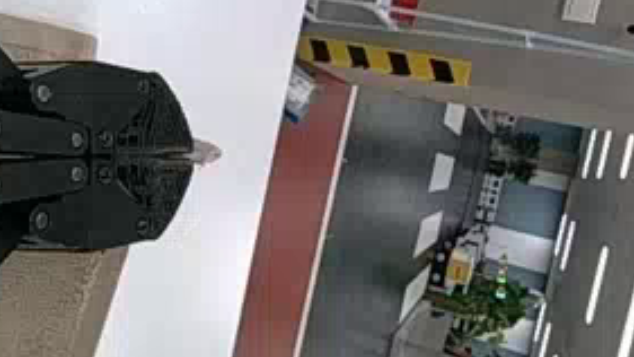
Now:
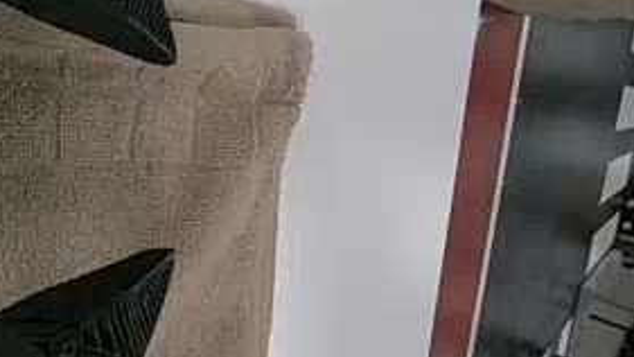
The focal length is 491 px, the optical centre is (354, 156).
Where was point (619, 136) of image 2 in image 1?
[431, 196]
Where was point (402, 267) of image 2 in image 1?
[203, 314]
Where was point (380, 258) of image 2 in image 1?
[182, 306]
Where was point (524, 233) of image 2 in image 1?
[344, 285]
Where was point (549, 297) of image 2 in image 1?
[364, 347]
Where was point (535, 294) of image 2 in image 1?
[352, 344]
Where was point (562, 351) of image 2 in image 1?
out of view
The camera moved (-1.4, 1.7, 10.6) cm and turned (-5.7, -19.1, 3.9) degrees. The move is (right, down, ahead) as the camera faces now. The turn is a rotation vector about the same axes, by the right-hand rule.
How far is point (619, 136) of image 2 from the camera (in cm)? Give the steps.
Same point in image 1: (431, 196)
Lens distortion: small
Corrected for the turn = (431, 196) rotated by (5.7, 19.1, -3.9) degrees = (616, 136)
Disparity in x = 616 - 619 = -3 px, too small to triangulate
Depth by eye: about 609.2 cm
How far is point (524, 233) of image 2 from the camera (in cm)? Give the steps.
Same point in image 1: (344, 285)
Lens distortion: small
Corrected for the turn = (344, 285) rotated by (5.7, 19.1, -3.9) degrees = (519, 234)
Disparity in x = 519 - 524 = -5 px, too small to triangulate
Depth by eye: about 366.3 cm
